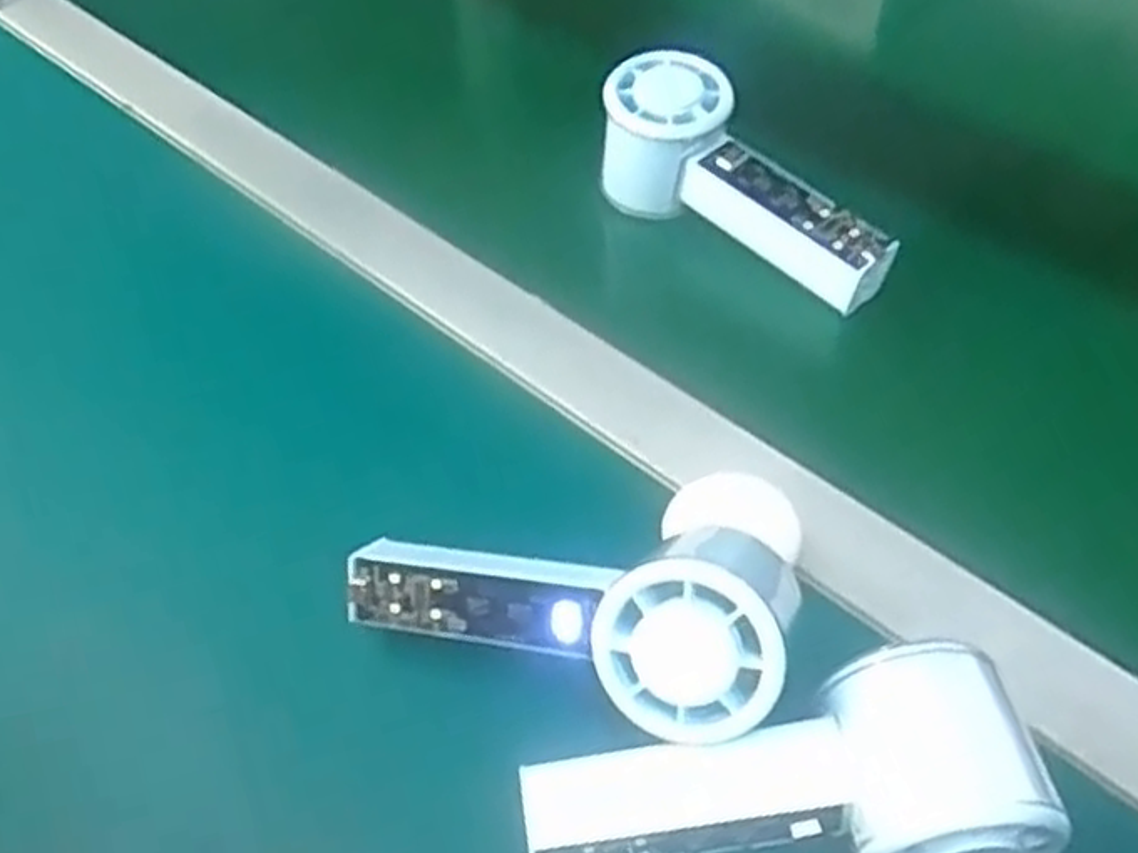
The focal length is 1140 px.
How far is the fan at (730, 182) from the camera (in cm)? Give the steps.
Endpoints: (603, 105), (897, 242)
Physical size ≈ 15.0 cm
Apparent size = √((897 - 603)² + (242 - 105)²) = 324 px
Depth = focal length · physical size / apparent size = 1140 · 15.0 / 324 = 52.8 cm
